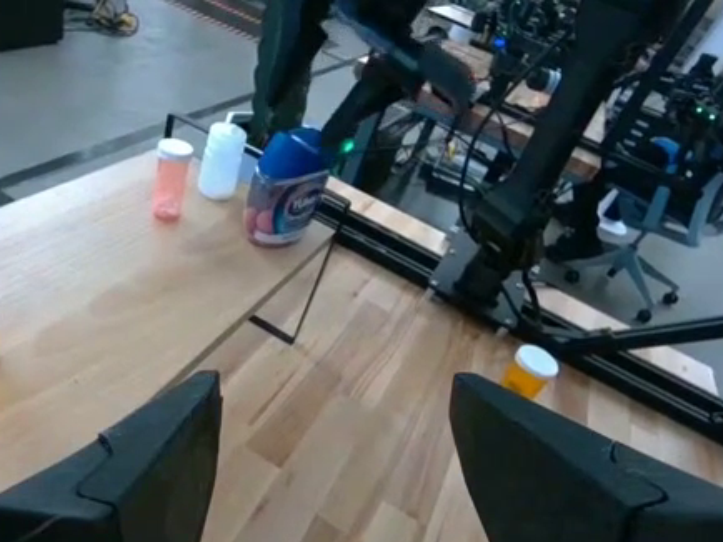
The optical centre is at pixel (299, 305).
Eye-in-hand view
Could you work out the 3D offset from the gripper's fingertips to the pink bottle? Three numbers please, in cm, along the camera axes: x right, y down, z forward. (-10.6, -13.9, 30.6)
